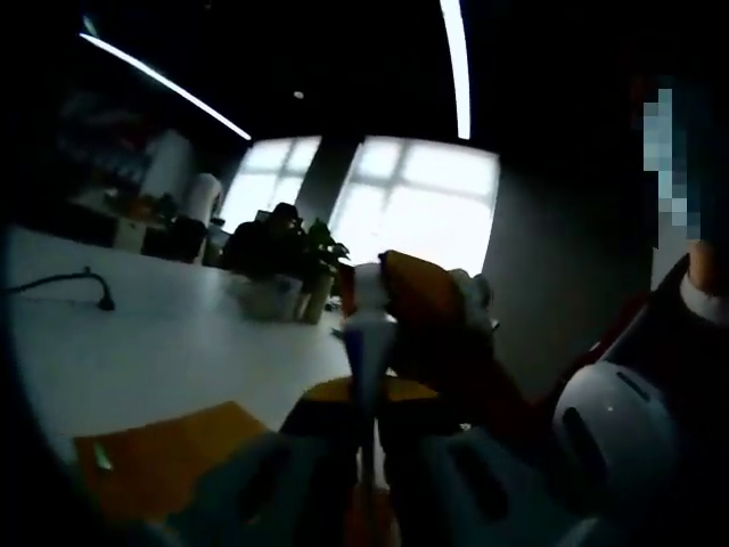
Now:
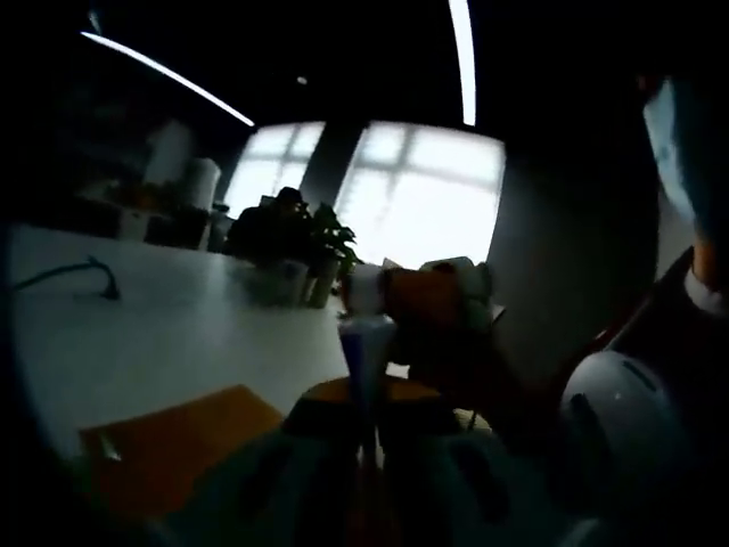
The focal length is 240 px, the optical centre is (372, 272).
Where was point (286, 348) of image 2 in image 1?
[278, 364]
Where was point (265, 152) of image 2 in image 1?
[262, 166]
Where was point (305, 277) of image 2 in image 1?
[299, 293]
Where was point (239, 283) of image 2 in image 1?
[233, 297]
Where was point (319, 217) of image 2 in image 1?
[313, 233]
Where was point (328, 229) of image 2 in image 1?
[322, 245]
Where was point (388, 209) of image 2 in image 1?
[384, 224]
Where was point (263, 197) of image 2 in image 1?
[259, 212]
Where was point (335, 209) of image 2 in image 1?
[329, 225]
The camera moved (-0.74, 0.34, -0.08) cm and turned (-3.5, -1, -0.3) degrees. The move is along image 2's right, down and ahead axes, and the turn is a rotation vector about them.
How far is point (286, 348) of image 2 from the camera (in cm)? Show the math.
Same point in image 1: (278, 364)
Lens distortion: too large to triangulate
Depth by eye ≈ 43.1 cm
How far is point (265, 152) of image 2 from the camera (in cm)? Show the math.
Same point in image 1: (262, 166)
Lens distortion: too large to triangulate
Depth by eye ≈ 360.5 cm
